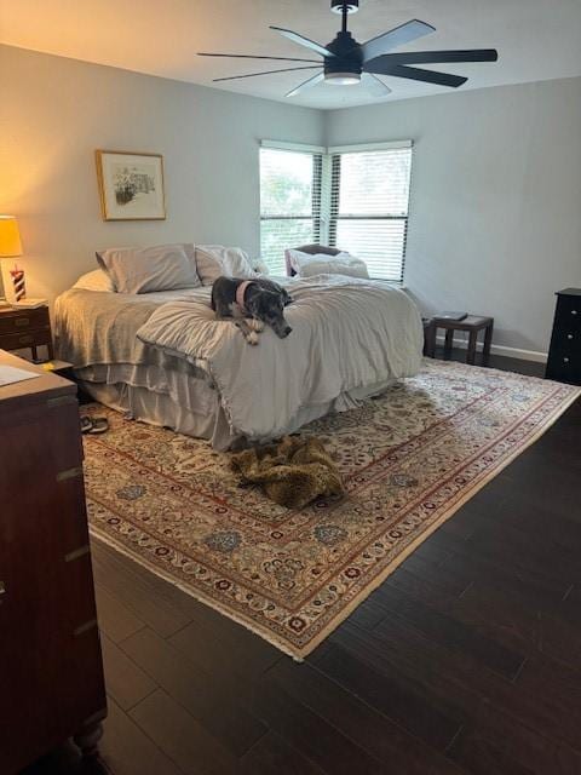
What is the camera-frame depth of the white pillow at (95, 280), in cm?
420.1
